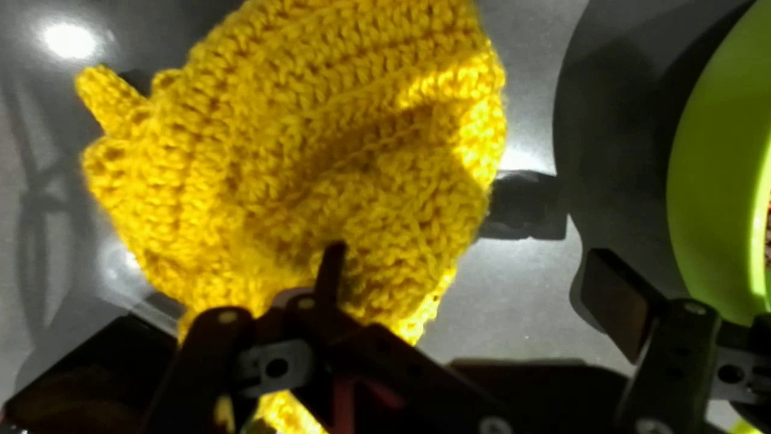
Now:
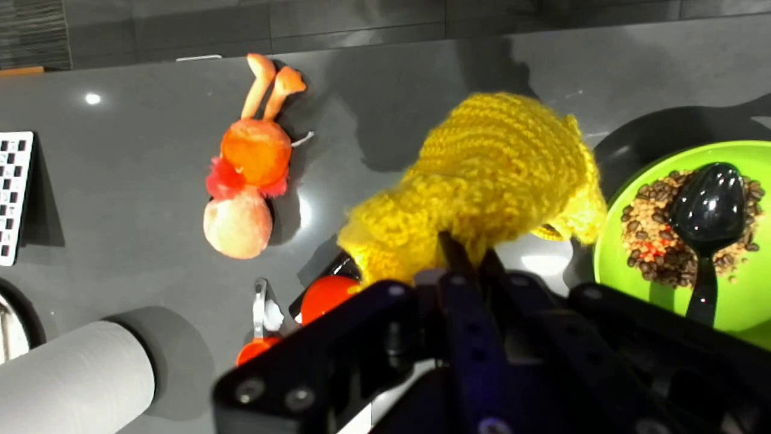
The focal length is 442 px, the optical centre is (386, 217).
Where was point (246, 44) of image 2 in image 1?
out of view
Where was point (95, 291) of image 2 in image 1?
out of view
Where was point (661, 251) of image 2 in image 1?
out of view
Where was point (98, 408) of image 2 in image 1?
out of view
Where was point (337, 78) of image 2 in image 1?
out of view
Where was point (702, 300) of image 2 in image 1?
out of view
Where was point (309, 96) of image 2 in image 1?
out of view
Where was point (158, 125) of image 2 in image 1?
out of view
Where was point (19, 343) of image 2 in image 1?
out of view
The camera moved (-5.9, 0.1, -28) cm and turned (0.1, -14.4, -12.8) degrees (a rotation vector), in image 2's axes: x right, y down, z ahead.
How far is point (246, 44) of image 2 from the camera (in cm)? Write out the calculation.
Same point in image 1: out of view, so can't triangulate
Depth ≈ 151.9 cm
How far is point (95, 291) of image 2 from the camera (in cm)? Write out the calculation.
Same point in image 1: out of view, so can't triangulate
Depth ≈ 69.3 cm
